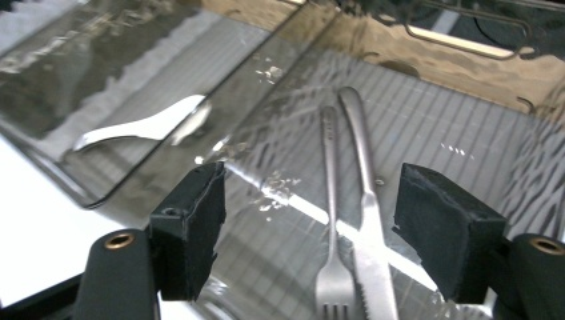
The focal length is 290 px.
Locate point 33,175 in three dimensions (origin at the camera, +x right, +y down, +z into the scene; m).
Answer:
(-0.231, 0.014, 0.268)

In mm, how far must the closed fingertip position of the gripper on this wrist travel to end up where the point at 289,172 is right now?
116

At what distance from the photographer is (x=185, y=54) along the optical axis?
1.065ft

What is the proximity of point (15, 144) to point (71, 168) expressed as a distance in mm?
84

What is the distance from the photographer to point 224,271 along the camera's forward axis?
0.198m

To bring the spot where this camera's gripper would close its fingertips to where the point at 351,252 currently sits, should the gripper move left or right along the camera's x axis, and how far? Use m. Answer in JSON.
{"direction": "right", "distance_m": 0.037}

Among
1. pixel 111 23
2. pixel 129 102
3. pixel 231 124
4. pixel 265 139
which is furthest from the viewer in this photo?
pixel 111 23

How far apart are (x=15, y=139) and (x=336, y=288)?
1.125 feet

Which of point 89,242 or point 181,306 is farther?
point 89,242

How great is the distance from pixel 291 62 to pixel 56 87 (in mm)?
278

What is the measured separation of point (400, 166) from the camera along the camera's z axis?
21.9 centimetres

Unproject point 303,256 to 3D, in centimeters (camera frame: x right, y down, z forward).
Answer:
(1.4, 6.5, 19.5)

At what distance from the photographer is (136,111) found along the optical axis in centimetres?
29.0

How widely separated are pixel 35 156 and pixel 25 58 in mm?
177

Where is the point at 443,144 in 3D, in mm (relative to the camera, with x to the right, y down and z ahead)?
(125, -12, 223)

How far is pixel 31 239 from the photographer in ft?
0.766

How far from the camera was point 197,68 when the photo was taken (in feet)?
1.015

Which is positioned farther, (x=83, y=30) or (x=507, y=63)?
(x=83, y=30)

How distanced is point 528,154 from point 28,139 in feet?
1.434

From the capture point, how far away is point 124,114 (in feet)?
0.952

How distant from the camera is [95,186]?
0.819 ft

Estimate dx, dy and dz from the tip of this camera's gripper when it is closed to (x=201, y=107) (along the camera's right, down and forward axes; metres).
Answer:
(-0.059, -0.039, 0.068)

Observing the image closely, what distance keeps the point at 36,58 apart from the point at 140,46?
14.2 centimetres

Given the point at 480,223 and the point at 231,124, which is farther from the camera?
the point at 231,124

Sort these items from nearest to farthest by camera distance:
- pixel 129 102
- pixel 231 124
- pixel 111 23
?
1. pixel 231 124
2. pixel 129 102
3. pixel 111 23

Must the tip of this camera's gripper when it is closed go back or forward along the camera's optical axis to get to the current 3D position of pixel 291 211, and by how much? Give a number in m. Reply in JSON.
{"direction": "forward", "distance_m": 0.100}

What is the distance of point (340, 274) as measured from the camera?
187mm
